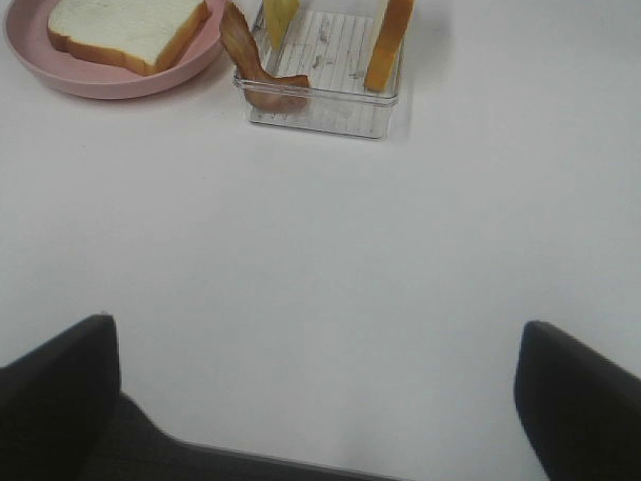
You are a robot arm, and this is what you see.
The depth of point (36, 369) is 90 millimeters.
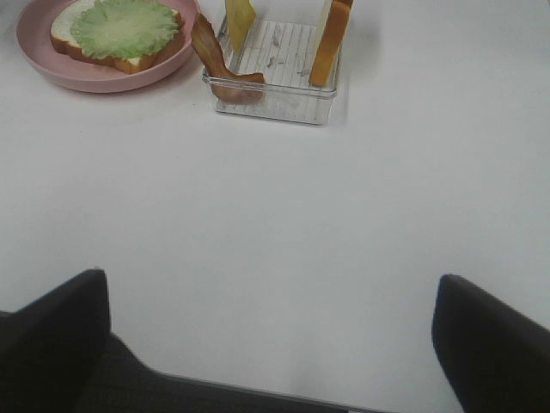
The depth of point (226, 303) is 337 millimeters.
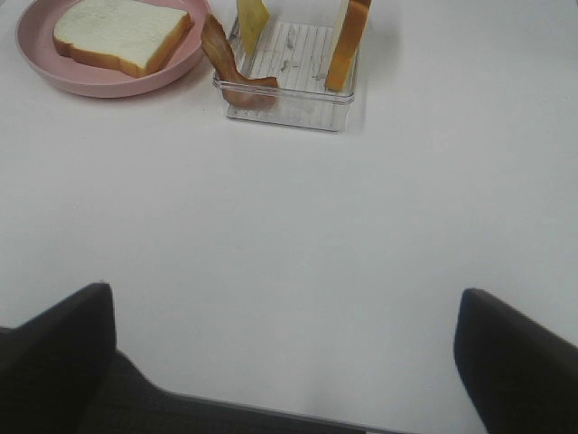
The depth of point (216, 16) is 553 millimeters.
